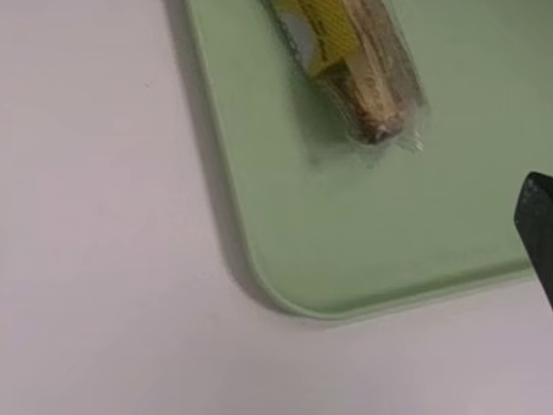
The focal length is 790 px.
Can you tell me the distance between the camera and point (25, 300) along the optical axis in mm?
307

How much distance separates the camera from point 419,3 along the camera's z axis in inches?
15.36

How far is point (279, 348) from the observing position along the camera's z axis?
334mm

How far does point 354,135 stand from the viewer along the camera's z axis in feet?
1.19

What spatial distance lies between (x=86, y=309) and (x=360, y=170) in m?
0.14

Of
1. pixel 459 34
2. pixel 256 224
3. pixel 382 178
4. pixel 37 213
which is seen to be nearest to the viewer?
pixel 37 213

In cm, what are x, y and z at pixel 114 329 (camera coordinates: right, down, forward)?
(-6.6, 5.0, 31.5)

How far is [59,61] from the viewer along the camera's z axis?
0.33m

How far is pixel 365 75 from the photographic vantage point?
334 mm

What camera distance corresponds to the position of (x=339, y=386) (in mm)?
337

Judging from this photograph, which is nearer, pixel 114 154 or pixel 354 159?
pixel 114 154

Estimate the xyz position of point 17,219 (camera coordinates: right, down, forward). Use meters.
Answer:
(-0.107, 0.005, 0.314)

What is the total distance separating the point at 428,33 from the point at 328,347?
0.16 metres

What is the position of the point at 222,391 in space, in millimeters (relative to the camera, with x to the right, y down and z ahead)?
(-23, 75, 322)

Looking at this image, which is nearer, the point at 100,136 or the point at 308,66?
the point at 100,136

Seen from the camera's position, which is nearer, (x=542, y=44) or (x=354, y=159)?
(x=354, y=159)

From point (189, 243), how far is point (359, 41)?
0.11 metres

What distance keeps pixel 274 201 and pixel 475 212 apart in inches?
3.71

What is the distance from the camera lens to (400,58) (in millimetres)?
344

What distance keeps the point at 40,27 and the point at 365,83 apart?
0.14m

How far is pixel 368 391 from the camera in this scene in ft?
1.12

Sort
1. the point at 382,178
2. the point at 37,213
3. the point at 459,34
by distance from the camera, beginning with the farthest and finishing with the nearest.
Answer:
the point at 459,34 → the point at 382,178 → the point at 37,213

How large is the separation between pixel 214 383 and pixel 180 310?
3.3 cm
